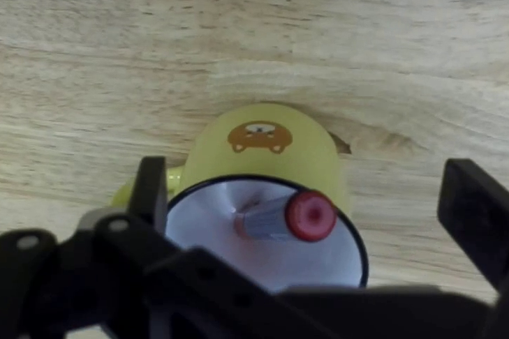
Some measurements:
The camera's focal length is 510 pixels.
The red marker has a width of 16 mm.
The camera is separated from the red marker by 186 mm.
